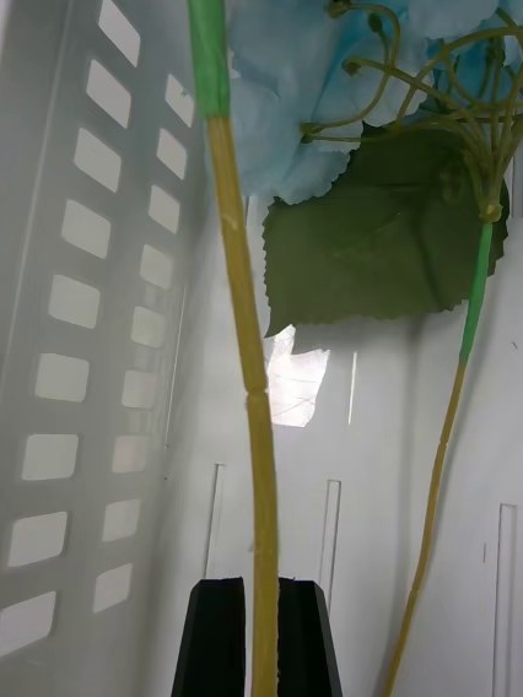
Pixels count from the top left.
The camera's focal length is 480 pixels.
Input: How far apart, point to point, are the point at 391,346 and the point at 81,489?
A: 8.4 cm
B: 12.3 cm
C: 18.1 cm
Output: B
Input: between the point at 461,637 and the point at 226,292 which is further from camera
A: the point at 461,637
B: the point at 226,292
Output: B
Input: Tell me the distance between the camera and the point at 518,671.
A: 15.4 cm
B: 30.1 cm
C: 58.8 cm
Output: A
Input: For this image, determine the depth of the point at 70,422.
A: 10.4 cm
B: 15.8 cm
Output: B
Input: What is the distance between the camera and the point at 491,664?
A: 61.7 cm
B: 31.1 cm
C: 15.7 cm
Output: C
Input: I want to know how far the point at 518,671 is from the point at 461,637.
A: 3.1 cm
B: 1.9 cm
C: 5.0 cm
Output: B
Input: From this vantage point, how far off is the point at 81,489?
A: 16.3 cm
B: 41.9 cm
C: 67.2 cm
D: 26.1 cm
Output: A
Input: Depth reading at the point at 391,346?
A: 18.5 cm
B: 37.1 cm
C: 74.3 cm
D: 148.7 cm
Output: A
